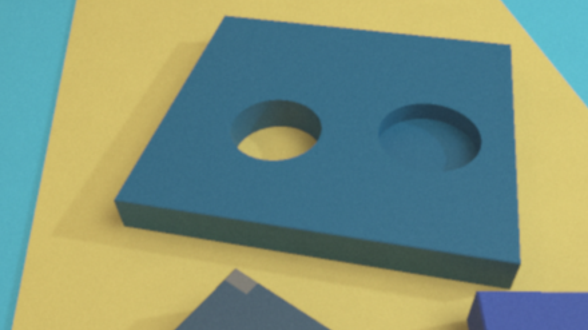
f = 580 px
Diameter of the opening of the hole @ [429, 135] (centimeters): 5.3 centimetres
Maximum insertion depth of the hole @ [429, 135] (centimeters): 1.1 centimetres
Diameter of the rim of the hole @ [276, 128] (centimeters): 4.8 centimetres
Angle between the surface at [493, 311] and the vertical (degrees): 90 deg
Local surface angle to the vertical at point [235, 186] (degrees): 90 deg
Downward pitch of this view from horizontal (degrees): 45 deg
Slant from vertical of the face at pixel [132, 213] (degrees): 0 deg
